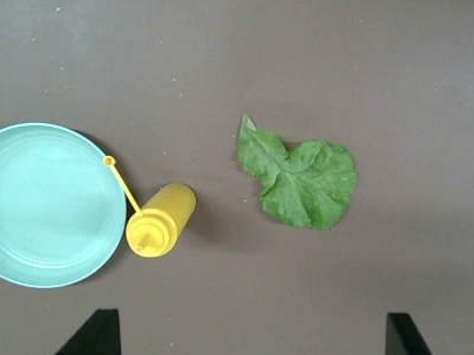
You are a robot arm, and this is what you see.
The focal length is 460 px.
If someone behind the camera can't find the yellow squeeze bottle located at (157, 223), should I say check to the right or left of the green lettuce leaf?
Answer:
left
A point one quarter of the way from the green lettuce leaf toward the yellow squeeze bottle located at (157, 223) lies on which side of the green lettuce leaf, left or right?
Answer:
left
